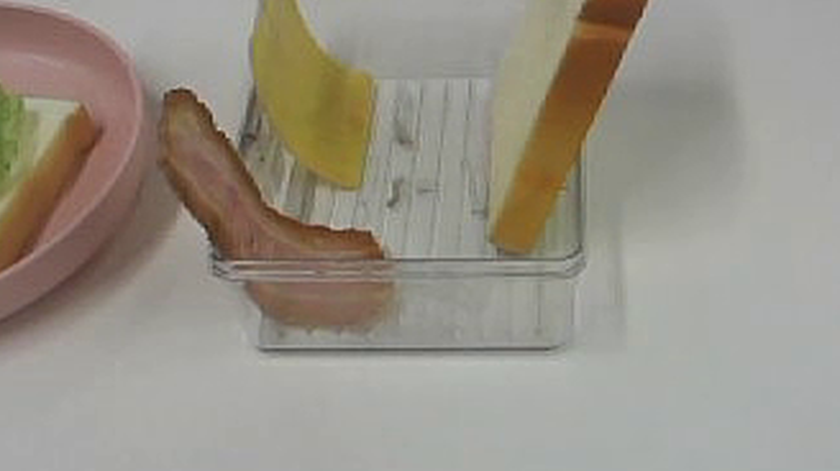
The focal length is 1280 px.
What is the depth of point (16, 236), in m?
0.503
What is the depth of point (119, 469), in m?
0.444
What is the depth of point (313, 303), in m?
0.457
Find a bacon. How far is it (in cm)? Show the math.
Position in the image: (211, 180)
Endpoints: (162, 149), (376, 319)
Apparent size = sqrt((376 - 162)^2 + (319 - 149)^2) = 273 px
Actual size ≈ 9.3 cm
Distance = focal length * actual size / apparent size = 1280 * 9.3 / 273 = 43.6 cm
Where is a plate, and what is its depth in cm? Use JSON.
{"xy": [39, 52], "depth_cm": 57.9}
